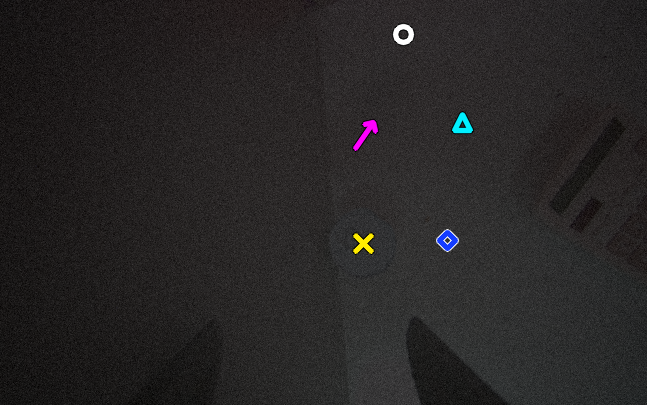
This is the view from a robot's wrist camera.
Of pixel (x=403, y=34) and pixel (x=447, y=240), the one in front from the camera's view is pixel (x=447, y=240).
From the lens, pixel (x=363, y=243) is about 25.8 cm away.
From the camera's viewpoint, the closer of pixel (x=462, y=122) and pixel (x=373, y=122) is pixel (x=462, y=122).
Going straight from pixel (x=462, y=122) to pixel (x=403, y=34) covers 16.5 cm.
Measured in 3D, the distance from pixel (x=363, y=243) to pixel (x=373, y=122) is 18.1 cm.
